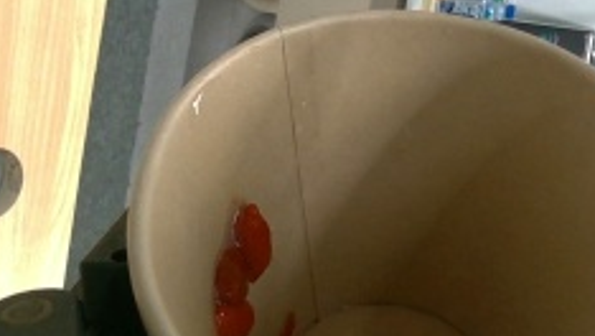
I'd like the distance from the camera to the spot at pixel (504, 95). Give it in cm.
9.7 cm
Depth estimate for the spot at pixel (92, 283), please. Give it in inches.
3.0 in
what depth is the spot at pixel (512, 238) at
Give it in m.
0.112 m
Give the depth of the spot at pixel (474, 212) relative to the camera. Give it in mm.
121 mm
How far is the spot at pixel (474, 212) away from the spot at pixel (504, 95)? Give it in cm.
3.3 cm
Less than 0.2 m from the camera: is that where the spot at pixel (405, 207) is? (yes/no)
Yes
